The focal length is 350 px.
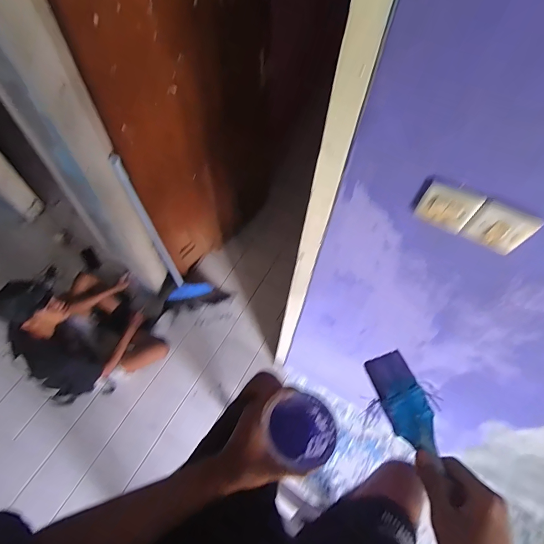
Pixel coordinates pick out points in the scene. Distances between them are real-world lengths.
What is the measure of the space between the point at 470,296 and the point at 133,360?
1.685 metres

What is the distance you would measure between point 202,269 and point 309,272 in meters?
1.275

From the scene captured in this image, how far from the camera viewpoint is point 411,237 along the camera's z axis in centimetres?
69.2

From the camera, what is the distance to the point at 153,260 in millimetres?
1985

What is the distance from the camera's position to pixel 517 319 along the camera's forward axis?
28.31 inches

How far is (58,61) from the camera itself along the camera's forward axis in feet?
3.162

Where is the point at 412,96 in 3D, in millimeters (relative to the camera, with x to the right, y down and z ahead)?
(188, -234, 493)

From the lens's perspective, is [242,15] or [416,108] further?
[242,15]

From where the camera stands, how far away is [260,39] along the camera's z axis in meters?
1.544

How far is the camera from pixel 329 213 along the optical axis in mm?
762

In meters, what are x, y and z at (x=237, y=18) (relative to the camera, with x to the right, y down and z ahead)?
(-0.135, -0.960, 1.370)

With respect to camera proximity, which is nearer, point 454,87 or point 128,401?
point 454,87

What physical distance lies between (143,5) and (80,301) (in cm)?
149.4

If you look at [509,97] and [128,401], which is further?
[128,401]

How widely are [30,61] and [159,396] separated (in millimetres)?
1664

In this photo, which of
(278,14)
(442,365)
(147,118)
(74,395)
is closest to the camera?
(442,365)

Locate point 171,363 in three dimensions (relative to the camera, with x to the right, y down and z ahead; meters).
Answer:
(-0.587, 0.532, 2.010)

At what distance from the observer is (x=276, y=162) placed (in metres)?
2.033

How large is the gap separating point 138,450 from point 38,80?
5.928ft

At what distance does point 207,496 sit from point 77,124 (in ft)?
4.053

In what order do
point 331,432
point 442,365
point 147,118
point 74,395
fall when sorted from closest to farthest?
1. point 331,432
2. point 442,365
3. point 147,118
4. point 74,395

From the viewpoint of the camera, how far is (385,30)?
44.8 cm

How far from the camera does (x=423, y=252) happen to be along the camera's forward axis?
70.8 cm
